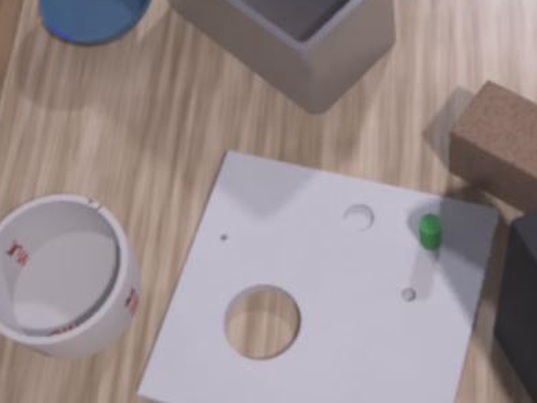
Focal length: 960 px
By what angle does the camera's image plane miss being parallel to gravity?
63°

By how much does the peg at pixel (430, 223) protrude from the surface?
0.9 inches

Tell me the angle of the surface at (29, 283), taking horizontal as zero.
0°

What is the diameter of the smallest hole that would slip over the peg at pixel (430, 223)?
0.5 inches

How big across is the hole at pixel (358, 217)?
0.7 inches

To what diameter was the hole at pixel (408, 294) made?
0.3 inches

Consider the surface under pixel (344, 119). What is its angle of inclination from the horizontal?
0°

